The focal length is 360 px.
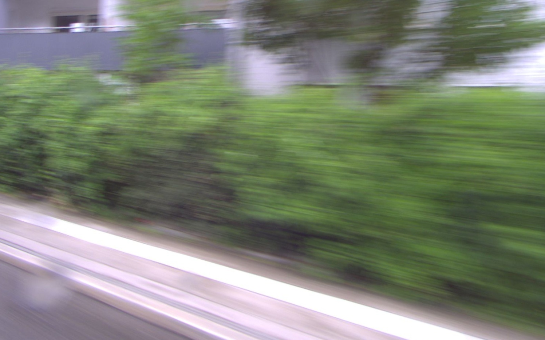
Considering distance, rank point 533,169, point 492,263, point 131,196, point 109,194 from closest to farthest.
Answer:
point 533,169 → point 492,263 → point 131,196 → point 109,194

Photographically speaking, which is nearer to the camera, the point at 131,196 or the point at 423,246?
the point at 423,246

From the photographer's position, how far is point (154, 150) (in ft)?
18.6

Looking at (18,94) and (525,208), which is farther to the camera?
(18,94)

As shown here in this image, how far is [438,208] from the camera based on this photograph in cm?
397

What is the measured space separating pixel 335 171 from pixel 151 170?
317 cm

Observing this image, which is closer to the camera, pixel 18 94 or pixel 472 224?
pixel 472 224

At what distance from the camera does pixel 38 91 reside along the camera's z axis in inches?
261

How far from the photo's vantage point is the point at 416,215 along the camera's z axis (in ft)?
13.5

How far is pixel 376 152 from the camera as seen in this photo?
4162 millimetres

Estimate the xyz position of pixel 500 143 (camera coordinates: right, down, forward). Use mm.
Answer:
(2332, -264, 3753)

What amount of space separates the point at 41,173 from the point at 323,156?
5.96m

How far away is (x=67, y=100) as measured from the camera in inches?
252

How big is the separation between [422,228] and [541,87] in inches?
81.2

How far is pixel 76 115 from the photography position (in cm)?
629

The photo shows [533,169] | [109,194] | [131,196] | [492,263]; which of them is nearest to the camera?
[533,169]

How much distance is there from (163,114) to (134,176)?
4.20ft

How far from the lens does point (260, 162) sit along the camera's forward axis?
15.6 ft

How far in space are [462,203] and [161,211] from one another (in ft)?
16.1

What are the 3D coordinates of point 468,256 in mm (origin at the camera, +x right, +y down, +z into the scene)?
(2205, 940, 4146)

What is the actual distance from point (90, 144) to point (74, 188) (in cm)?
130

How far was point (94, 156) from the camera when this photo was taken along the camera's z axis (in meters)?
6.32

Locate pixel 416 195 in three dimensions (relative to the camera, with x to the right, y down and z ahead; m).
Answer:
(1.67, 0.28, 4.25)
